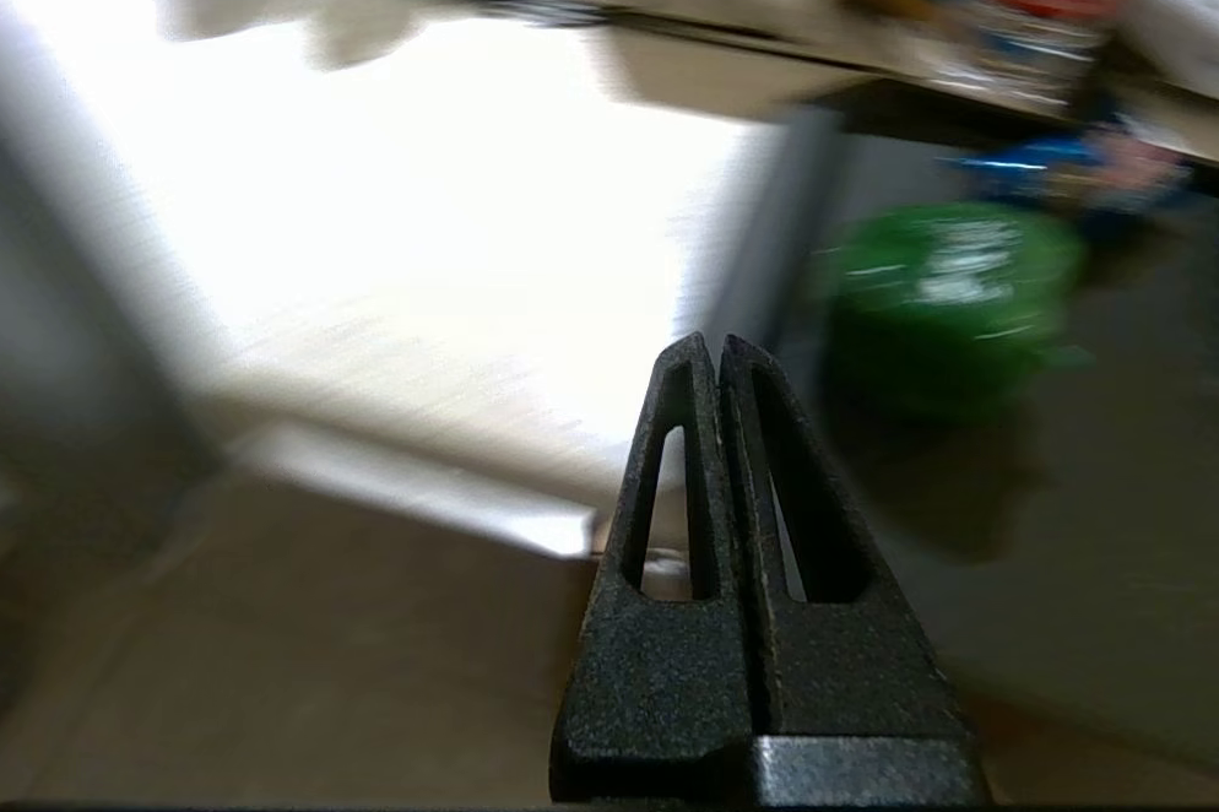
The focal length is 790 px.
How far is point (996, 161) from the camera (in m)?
0.34
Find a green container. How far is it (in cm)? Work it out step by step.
Location: (952, 297)
Edge pixels: (950, 202), (957, 421)
Apparent span = √((957 - 950)² + (421 - 202)²) = 219 px
Actual span ≈ 7.9 cm
Distance from the camera = focal length · actual span / apparent span = 790 · 7.9 / 219 = 28.5 cm
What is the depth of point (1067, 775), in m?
0.25
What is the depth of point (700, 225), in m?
0.37
